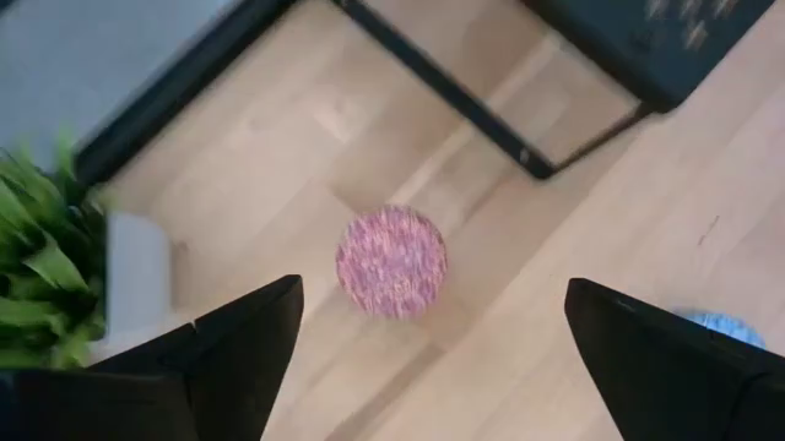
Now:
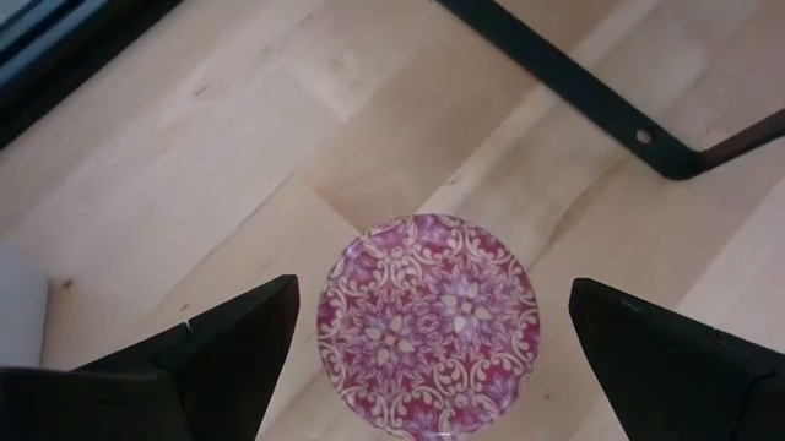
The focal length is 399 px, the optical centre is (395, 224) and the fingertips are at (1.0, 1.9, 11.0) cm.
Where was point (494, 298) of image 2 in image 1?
[426, 254]
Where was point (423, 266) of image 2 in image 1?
[390, 238]
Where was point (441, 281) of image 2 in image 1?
[400, 247]
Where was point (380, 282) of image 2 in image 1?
[368, 247]
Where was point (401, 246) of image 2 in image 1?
[379, 226]
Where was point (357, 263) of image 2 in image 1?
[355, 235]
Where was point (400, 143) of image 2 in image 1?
[380, 157]
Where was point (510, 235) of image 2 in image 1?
[442, 216]
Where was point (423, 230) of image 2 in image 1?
[389, 217]
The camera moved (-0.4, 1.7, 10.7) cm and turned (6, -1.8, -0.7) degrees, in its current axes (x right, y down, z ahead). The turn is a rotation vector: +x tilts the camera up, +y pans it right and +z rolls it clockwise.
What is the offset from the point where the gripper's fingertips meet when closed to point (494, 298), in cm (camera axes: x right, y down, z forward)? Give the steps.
In image 1: (426, 254)
Lens distortion: small
Corrected for the turn = (426, 254) rotated by (-6, 1.8, 0.7) degrees = (439, 297)
Parallax in x = 439 - 494 = -55 px
Pixels from centre = 439 - 395 = 44 px
Depth = (focal length * move right - pixels from centre * move ahead) / parallax = (399 * (-0.4) - 44 * 10.7) / (-55) = (-159.6 - 470.8) / (-55) = -630.4 / (-55) = 11.5 cm
Right of the camera = (x - centre x) * depth / focal length = (494 - 395) * 11.5 / 399 = 2.9 cm
Down from the camera = (y - centre y) * depth / focal length = (298 - 224) * 11.5 / 399 = 2.1 cm
From the fingertips = (right, down, depth) - fingertips = (2.9, 2.1, 11.5) - (1.0, 1.9, 11.0) = (1.9, 0.2, 0.5) cm
Would the fingertips close on that exact spot? yes
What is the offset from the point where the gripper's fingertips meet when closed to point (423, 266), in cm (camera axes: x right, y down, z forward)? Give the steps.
In image 1: (390, 238)
Lens distortion: small
Corrected for the turn = (390, 238) rotated by (-6, 1.8, 0.7) degrees = (402, 280)
Parallax in x = 402 - 423 = -21 px
Pixels from centre = 402 - 395 = 7 px
Depth = (focal length * move right - pixels from centre * move ahead) / parallax = (399 * (-0.4) - 7 * 10.7) / (-21) = (-159.6 - 74.9) / (-21) = -234.5 / (-21) = 11.2 cm
Right of the camera = (x - centre x) * depth / focal length = (423 - 395) * 11.2 / 399 = 0.8 cm
Down from the camera = (y - centre y) * depth / focal length = (266 - 224) * 11.2 / 399 = 1.2 cm
From the fingertips = (right, down, depth) - fingertips = (0.8, 1.2, 11.2) - (1.0, 1.9, 11.0) = (-0.2, -0.7, 0.2) cm
Would the fingertips close on that exact spot? yes
